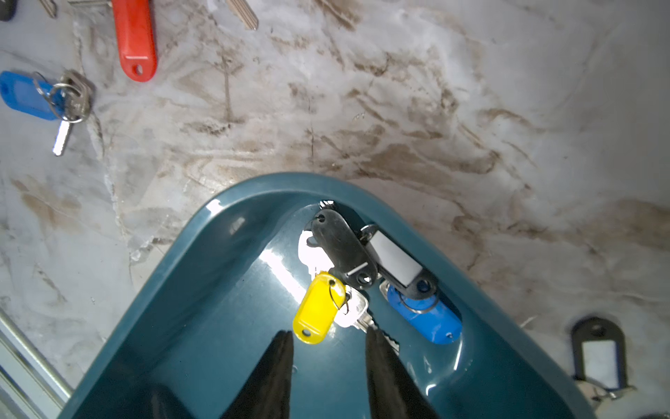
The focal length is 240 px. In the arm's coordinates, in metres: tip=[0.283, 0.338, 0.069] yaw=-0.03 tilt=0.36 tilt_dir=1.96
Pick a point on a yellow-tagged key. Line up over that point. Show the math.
Yellow-tagged key: at (324, 297)
Spot straight below the gripper: (342, 293)
Error right in the picture ≈ -0.010 m
Error up in the picture ≈ -0.002 m
Picture right, in the arm's axes = (cos(yaw), sin(yaw)) = (cos(-0.03), sin(-0.03)) = (1.000, -0.030)
Picture up, in the arm's axes = (-sin(yaw), cos(yaw)) = (0.030, 1.000)
Move = error right × picture right + error up × picture up = -0.010 × (1.000, -0.030) + (-0.002) × (0.030, 1.000) = (-0.010, -0.002) m
Target = tip + move = (0.283, 0.338) + (-0.010, -0.002) = (0.273, 0.336) m
Distance to move = √((-0.010)² + (-0.002)²) = 0.010 m
Lined up before the move (within 0.02 m)? 0.010 < 0.02, so yes
